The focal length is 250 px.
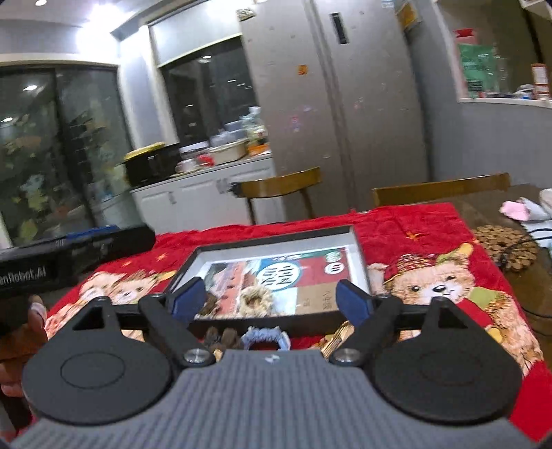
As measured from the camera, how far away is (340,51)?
45.49 inches

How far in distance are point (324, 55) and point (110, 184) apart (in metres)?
2.082

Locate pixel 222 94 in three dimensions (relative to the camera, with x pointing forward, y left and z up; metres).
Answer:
(2.129, 0.460, 1.135)

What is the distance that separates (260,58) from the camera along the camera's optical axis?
1231 mm

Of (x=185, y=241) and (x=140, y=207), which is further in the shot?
(x=140, y=207)

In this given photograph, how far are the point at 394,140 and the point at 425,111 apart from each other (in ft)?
0.989

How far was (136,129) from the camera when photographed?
7.355ft

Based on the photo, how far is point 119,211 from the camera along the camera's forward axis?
7.013 feet

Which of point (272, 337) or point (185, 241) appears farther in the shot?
point (185, 241)

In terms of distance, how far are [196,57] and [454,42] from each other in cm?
213.5

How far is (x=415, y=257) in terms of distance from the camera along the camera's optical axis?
0.375 meters

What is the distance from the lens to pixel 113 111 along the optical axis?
2.032 m

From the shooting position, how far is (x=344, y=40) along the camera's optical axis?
112.5cm

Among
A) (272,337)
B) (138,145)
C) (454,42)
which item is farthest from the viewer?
(138,145)

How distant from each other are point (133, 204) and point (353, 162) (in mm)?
1977

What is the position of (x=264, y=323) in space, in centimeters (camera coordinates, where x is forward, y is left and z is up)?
(29.1, 1.1, -12.4)

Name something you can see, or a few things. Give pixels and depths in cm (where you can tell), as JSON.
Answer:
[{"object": "beige scrunchie", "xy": [255, 301], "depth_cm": 36.7}, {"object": "round woven trivet", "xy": [507, 249]}, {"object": "light blue scrunchie", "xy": [264, 338], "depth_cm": 28.5}, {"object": "brown scrunchie", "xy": [210, 307]}, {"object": "red bear-print blanket", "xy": [431, 249], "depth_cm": 37.9}, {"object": "shallow black box", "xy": [359, 256]}]

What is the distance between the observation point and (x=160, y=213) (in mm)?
2131
